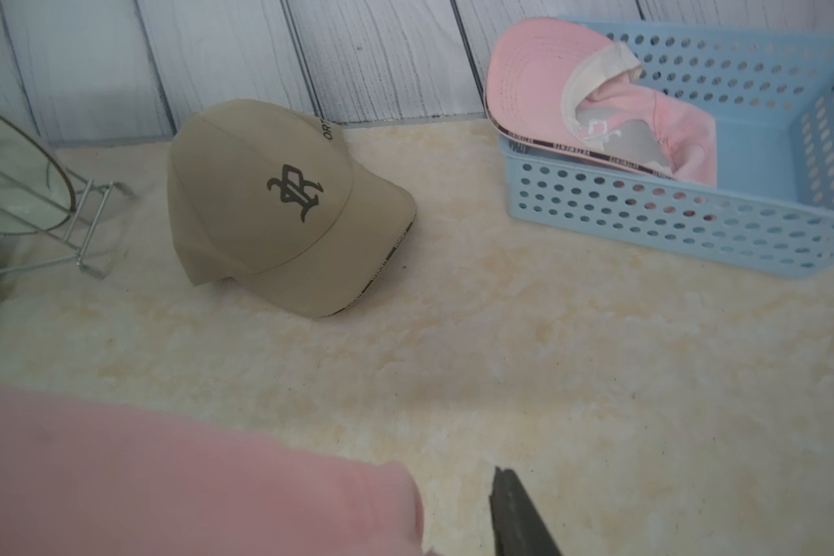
If this image were a map with north pointing down, which of the brim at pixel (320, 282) or the pink baseball cap at pixel (563, 97) would lie further north?
the brim

If the screen darkens row by row starting at the top, which of the pink baseball cap at pixel (563, 97) or the beige cap at pixel (284, 219) goes dark first?
the pink baseball cap

If this photo were mirrored left-to-right, would the pink baseball cap at pixel (563, 97) appear on the right or left of the brim?
left

If the pink baseball cap at pixel (563, 97) and the brim traded places in a tray, with the brim moving to where the pink baseball cap at pixel (563, 97) is, which way in the image would the brim move, left or right?
right

Is the claim 'the blue basket at pixel (787, 217) is not on the right side of the photo' correct?
no

